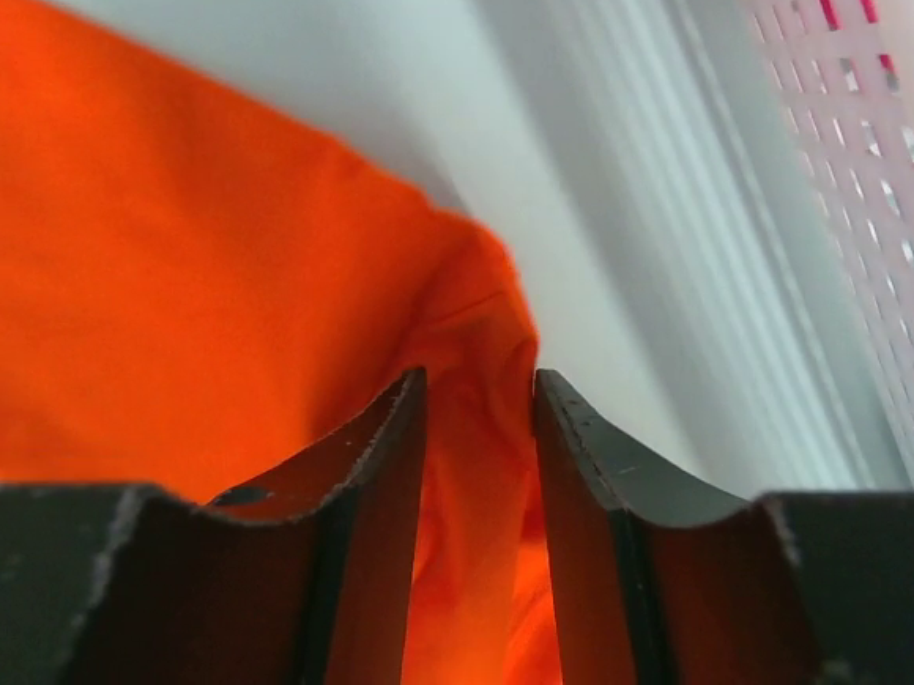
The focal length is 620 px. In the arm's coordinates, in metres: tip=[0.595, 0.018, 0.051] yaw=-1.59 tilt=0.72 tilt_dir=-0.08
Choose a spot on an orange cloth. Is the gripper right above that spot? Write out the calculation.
Orange cloth: pixel (202, 282)
Spot straight below the gripper: (478, 370)
Error right in the picture ≈ -0.069 m
Error up in the picture ≈ 0.024 m
Picture right, in the arm's axes = (cos(yaw), sin(yaw)) = (cos(-1.59), sin(-1.59)) = (-0.019, -1.000)
Picture up, in the arm's axes = (-sin(yaw), cos(yaw)) = (1.000, -0.019)
Move = error right × picture right + error up × picture up = -0.069 × (-0.019, -1.000) + 0.024 × (1.000, -0.019) = (0.025, 0.069) m
Target = tip + move = (0.595, 0.018) + (0.025, 0.069) = (0.620, 0.087) m
Length of the move = √(0.025² + 0.069²) = 0.073 m
Lined up (within 0.02 m)? 0.073 ≥ 0.02, so no
